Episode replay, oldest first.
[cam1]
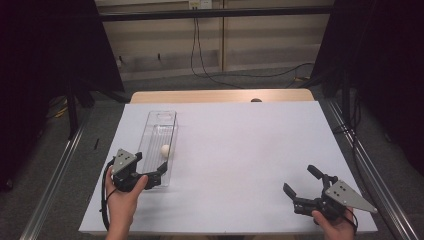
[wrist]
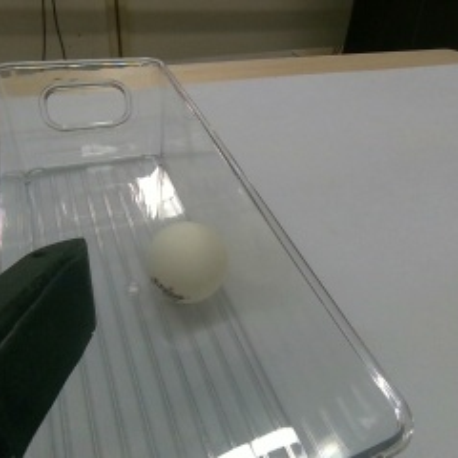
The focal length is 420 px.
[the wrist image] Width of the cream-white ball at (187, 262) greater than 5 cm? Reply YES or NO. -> NO
